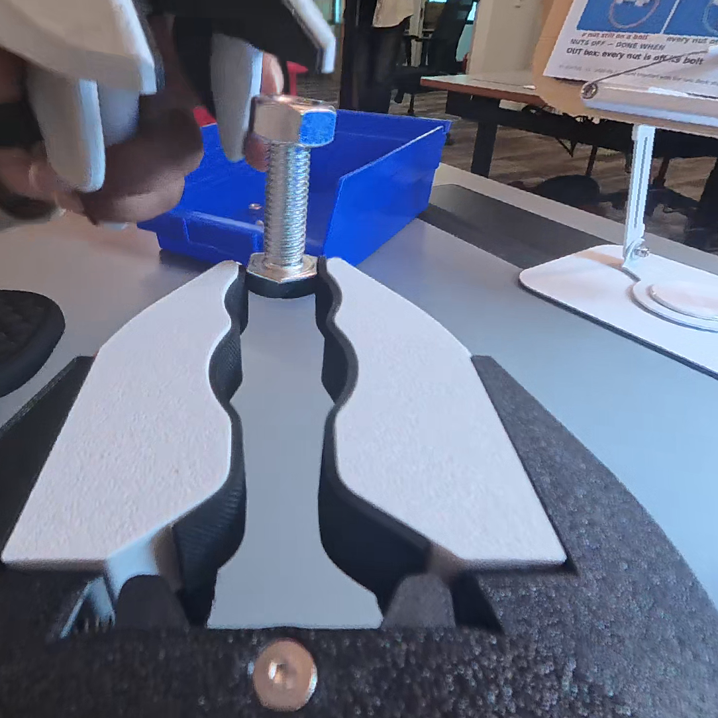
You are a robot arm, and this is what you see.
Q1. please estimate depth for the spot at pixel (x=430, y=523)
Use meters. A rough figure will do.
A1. 0.07

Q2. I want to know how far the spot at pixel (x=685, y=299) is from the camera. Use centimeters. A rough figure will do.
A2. 46

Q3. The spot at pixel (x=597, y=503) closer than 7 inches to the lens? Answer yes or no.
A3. yes

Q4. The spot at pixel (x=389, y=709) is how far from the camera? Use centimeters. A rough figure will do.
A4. 5

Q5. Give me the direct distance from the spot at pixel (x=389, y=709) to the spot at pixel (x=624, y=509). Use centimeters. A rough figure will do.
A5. 4

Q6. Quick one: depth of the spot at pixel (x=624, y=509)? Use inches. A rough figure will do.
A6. 3

